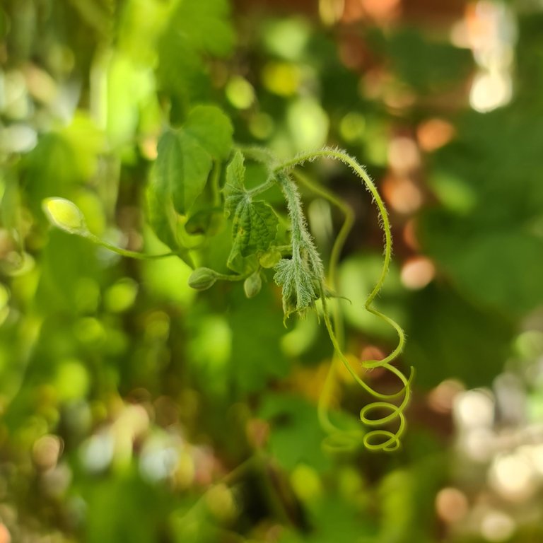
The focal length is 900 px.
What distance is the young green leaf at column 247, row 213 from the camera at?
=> 19.0 cm
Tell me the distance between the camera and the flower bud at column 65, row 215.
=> 21.4 cm
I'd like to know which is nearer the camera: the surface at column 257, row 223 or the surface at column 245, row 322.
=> the surface at column 257, row 223
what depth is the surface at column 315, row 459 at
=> 27.7 cm
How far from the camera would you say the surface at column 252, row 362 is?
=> 27.4 cm
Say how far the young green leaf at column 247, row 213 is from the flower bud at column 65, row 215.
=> 5.0 cm
